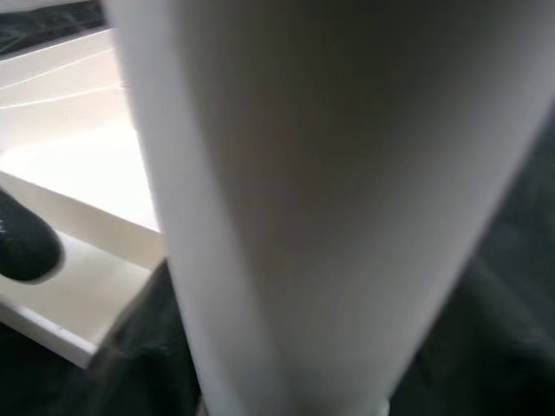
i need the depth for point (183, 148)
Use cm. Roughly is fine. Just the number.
6
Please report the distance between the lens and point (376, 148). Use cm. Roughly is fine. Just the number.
5
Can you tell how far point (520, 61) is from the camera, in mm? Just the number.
57
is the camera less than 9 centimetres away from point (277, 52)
Yes
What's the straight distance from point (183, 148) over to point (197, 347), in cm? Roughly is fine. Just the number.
4
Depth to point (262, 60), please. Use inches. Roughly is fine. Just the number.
2
